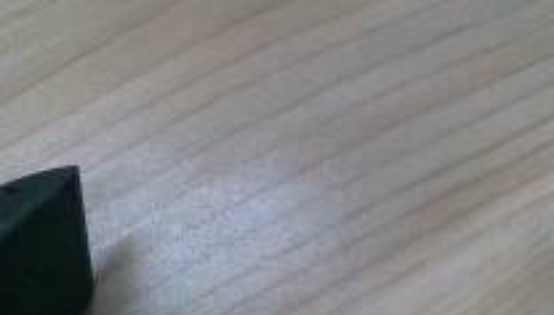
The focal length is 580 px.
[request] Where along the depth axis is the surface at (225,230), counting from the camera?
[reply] approx. 7.7 cm
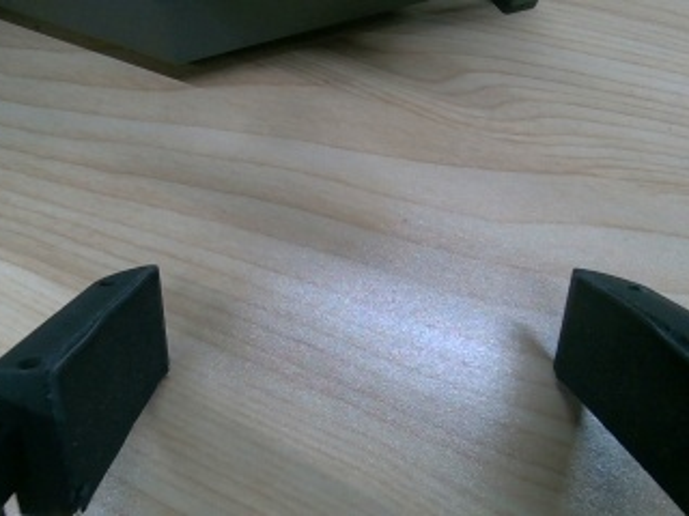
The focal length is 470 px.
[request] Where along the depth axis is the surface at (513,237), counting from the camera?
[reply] approx. 8.7 cm
